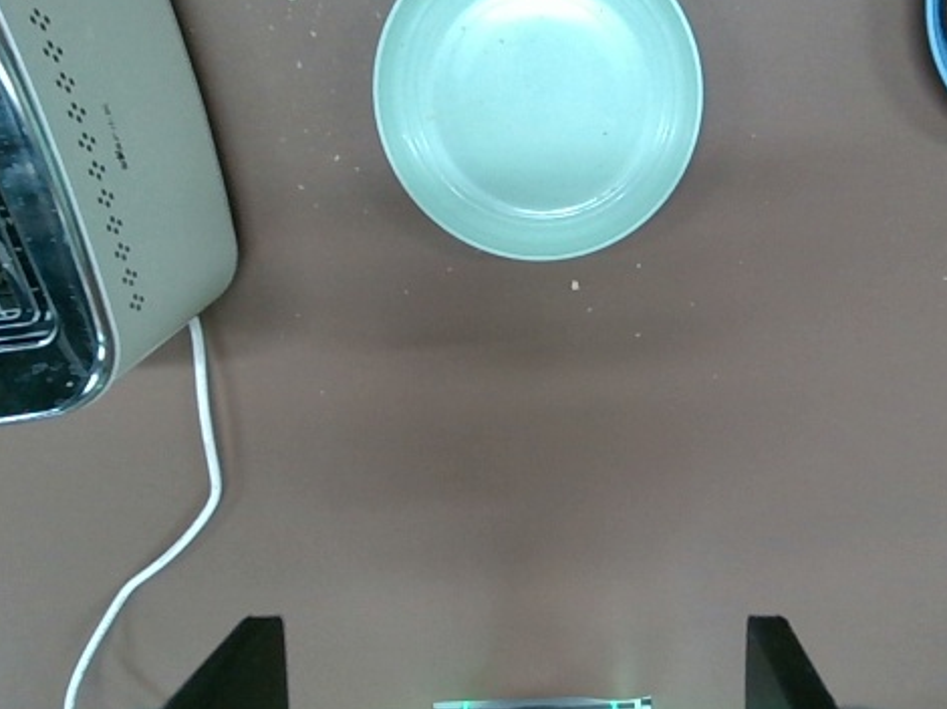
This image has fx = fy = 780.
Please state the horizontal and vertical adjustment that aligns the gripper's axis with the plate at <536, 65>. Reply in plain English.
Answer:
The sideways and vertical offset from the gripper's axis to the plate at <536, 65> is 10 mm to the left and 201 mm up.
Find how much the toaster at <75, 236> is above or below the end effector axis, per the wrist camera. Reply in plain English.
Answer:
To line the gripper up with the toaster in its own frame, it must move 91 mm up.
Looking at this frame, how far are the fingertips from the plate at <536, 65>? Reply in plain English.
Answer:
The plate at <536, 65> sits 391 mm from the gripper's fingertips.
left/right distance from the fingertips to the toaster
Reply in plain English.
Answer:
The off-center distance of the toaster from the gripper centerline is 212 mm to the left.
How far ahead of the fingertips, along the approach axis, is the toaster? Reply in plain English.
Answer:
Counting only the direction the gripper points, the toaster is ahead of the jaw tips by 191 mm.
